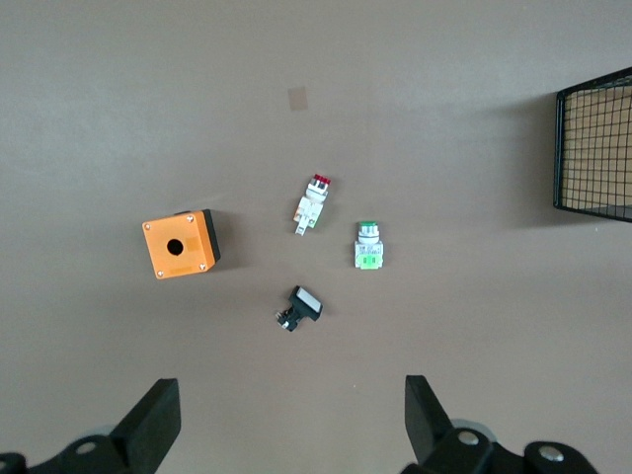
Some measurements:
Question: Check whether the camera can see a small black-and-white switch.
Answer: Yes.

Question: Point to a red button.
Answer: x=311, y=203

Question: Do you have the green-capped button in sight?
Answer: Yes.

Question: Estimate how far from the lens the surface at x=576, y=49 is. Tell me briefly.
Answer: Around 49 cm.

